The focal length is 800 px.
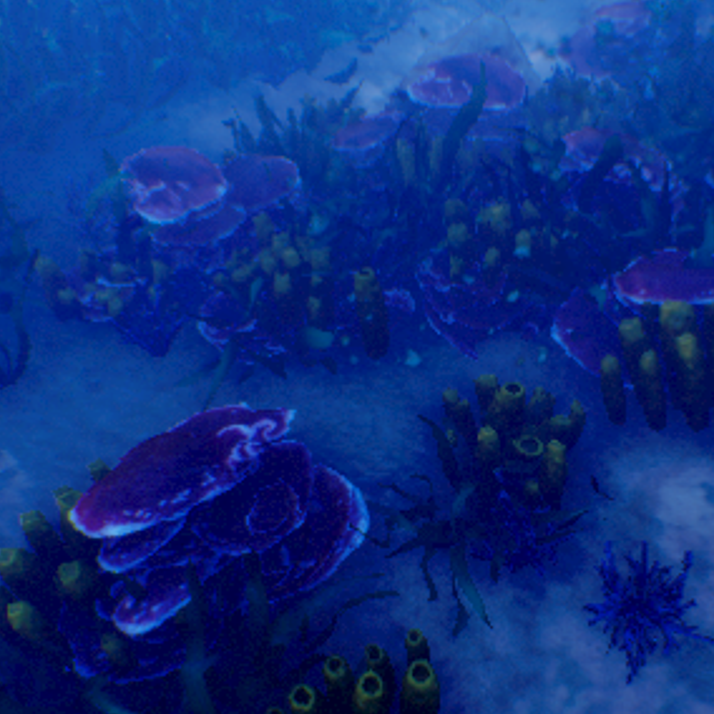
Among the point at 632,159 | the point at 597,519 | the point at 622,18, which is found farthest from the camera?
the point at 622,18

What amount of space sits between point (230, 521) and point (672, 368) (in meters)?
2.88

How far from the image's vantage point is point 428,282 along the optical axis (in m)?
6.36

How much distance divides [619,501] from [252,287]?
293 centimetres

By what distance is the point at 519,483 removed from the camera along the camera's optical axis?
504 cm

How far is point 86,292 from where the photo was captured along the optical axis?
283 inches

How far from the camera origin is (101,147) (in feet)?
30.2

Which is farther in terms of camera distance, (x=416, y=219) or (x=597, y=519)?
(x=416, y=219)

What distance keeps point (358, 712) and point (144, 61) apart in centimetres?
803

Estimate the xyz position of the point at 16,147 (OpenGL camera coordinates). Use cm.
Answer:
(-323, 195, -881)

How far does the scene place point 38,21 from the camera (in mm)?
9949

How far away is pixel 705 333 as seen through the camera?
531cm

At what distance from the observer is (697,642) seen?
3928mm

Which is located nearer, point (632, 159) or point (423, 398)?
point (423, 398)

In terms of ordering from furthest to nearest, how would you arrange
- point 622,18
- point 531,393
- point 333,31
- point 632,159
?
point 333,31, point 622,18, point 632,159, point 531,393

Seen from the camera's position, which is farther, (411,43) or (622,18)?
(411,43)

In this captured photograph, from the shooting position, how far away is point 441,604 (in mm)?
4434

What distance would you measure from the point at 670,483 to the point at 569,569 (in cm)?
89

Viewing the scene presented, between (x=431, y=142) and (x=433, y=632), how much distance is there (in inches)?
216

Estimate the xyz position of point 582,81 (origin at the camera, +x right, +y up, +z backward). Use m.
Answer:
(2.42, 2.84, -8.70)

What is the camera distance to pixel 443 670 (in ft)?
13.5

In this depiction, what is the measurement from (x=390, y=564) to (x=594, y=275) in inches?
107

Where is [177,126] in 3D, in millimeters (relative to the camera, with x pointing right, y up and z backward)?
(-1844, 2390, -9502)
